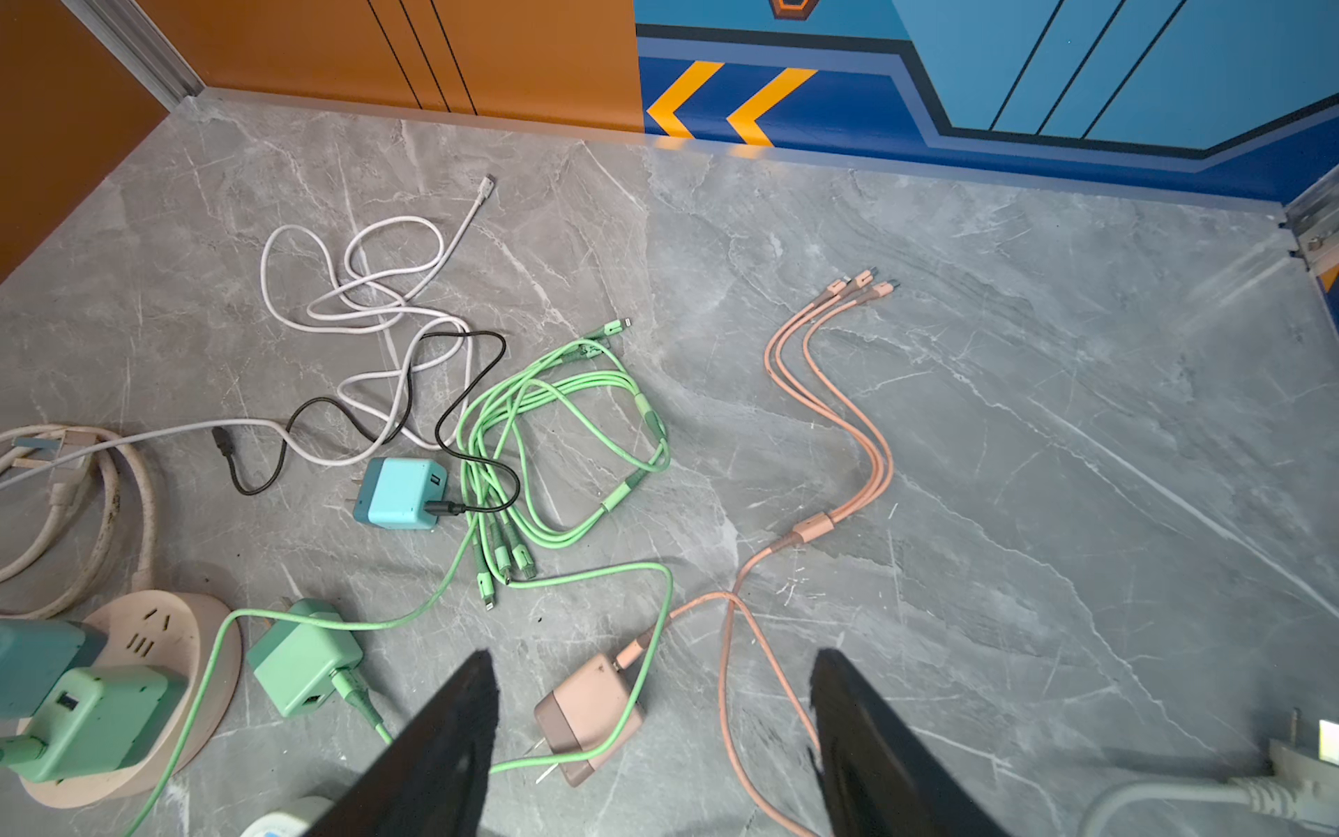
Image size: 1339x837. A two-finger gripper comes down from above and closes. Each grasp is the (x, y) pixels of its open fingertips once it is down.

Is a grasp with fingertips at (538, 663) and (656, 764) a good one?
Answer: Yes

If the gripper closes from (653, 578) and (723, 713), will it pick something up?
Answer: No

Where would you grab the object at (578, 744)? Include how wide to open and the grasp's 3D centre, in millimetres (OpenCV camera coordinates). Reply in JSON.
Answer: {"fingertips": [[563, 654], [661, 727]], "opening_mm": 65, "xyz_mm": [-24, 148, 261]}

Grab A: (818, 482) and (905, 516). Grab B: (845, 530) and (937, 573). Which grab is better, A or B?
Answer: A

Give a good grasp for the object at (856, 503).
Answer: [[824, 488], [879, 528]]

